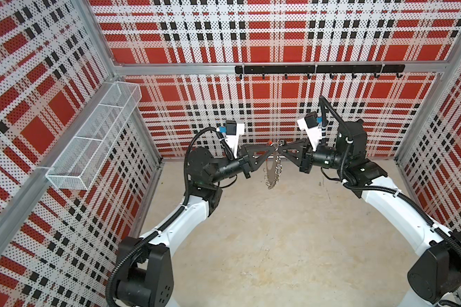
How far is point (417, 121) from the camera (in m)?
1.094
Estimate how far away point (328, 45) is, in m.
0.884
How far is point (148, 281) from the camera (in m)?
0.454
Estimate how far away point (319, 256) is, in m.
0.924
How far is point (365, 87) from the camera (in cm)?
101.6
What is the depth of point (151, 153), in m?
1.215
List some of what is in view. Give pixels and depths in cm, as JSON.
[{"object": "black hook rail", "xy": [377, 69], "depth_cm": 91.0}, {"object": "white wire mesh basket", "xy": [77, 168], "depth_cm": 69.8}]
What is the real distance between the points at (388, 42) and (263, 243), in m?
0.829
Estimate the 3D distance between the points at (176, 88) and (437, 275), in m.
1.014
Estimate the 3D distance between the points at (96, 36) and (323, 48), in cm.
74.8
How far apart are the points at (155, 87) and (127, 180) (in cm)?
38.9
